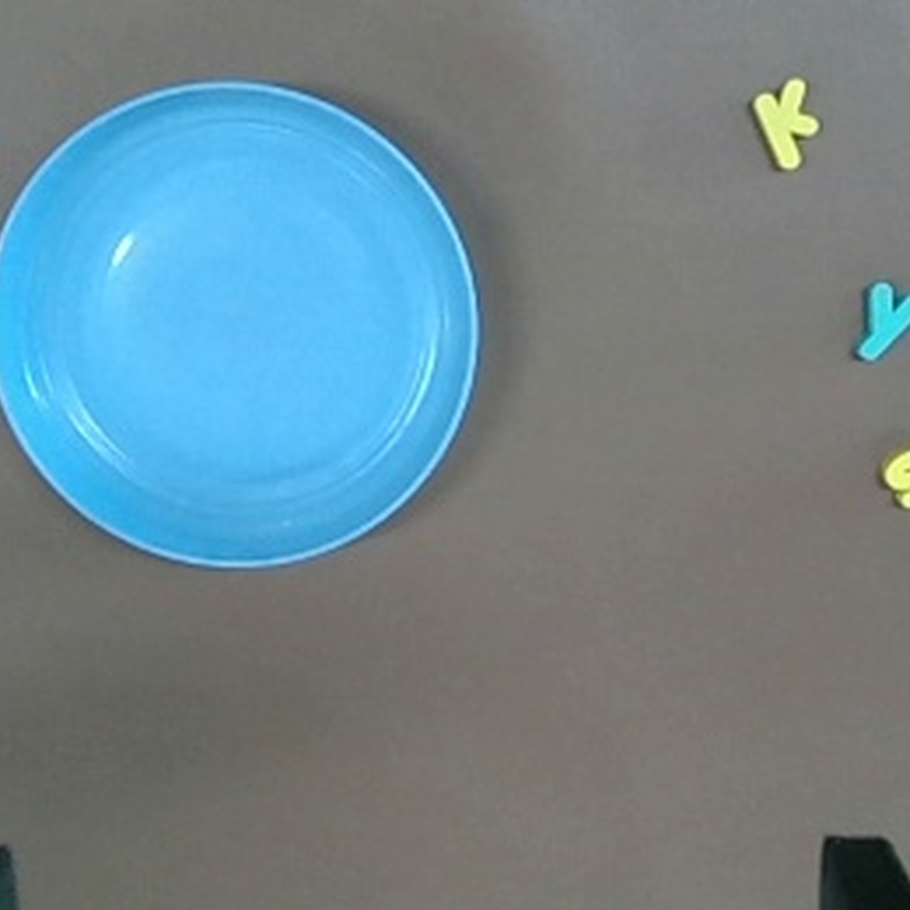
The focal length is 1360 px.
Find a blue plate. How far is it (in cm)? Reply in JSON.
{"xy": [232, 295], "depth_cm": 56.3}
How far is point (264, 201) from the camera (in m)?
0.557
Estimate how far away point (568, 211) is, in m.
0.568
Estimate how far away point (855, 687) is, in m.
0.602
